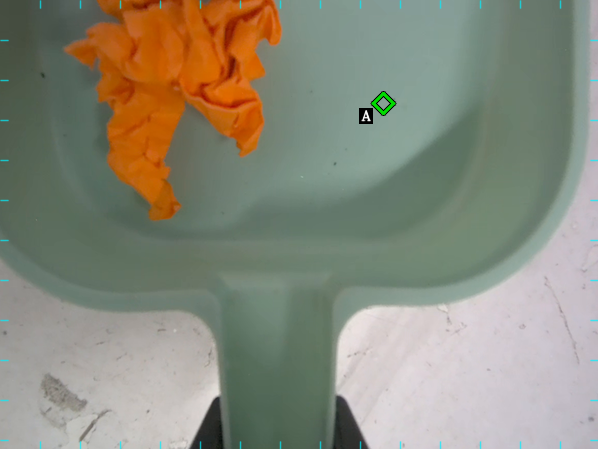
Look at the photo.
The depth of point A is 0.101 m.
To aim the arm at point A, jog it 0.031 m to the right and 0.071 m up.
